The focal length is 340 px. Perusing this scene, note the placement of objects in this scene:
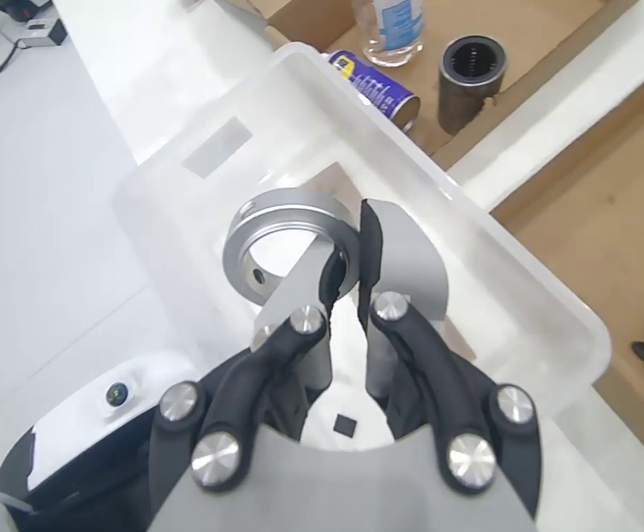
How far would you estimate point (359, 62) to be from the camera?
287mm

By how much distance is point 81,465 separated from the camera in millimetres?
765

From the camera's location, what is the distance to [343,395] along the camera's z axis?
0.281m

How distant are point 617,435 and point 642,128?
0.249 metres

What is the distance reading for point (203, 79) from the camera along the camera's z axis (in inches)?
15.60

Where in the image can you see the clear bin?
[464,208]

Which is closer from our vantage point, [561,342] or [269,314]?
[269,314]

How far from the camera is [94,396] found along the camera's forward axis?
776 mm

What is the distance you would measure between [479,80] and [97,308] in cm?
138.6

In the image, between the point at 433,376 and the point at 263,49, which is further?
the point at 263,49

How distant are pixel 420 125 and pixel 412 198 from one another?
80 mm

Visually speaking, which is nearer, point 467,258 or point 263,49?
point 467,258

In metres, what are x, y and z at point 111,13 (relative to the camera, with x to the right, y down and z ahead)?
(-0.325, -0.384, 0.483)

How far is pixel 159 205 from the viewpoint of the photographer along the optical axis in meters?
0.288

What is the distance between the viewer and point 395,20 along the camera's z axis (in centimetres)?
26.7

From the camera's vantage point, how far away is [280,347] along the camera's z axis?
8.4 cm

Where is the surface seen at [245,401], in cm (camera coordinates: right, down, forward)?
(-1.5, 2.7, 7.2)

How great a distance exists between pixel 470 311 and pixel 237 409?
0.776 feet
